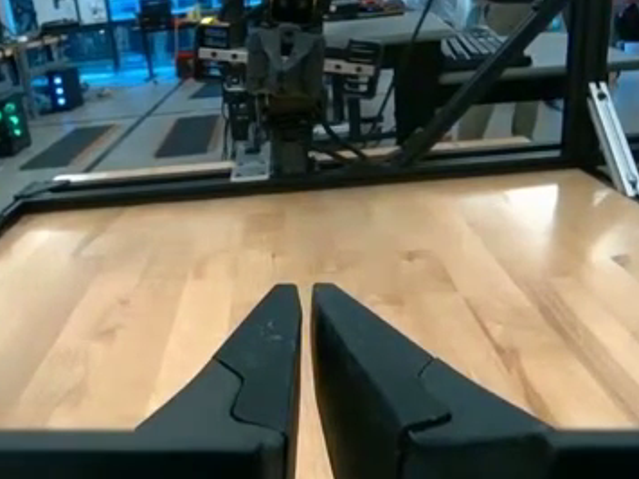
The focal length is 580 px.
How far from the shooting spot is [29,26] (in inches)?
192.60

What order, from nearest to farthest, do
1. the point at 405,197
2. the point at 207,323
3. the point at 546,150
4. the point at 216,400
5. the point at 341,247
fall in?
the point at 216,400 → the point at 207,323 → the point at 341,247 → the point at 405,197 → the point at 546,150

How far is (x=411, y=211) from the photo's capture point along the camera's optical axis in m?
0.67

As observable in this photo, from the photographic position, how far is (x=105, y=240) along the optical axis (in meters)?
0.64

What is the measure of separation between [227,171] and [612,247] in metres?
0.48

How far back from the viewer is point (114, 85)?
17.469ft

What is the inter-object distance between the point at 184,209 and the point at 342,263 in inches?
10.34

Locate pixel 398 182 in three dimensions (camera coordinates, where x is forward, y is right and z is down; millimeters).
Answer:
(762, 99, -73)

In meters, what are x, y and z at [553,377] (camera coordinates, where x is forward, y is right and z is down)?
(0.384, 0.145, 0.086)

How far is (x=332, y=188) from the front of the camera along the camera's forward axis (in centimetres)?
75.8

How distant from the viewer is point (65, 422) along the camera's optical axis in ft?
1.19

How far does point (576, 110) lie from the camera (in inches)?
29.45

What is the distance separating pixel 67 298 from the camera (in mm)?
518

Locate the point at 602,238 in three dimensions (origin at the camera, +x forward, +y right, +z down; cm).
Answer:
(56.9, 25.9, -0.2)

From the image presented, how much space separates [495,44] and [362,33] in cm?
26.4

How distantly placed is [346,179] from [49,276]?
380 mm

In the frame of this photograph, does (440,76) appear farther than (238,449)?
Yes

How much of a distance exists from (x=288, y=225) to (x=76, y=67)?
5.16 metres

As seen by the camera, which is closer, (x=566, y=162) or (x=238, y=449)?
(x=238, y=449)

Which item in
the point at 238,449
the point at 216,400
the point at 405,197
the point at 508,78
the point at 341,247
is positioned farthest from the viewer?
the point at 508,78

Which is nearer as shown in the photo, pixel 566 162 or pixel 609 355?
pixel 609 355

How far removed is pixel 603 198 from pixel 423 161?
0.708ft

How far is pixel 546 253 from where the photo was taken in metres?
0.55
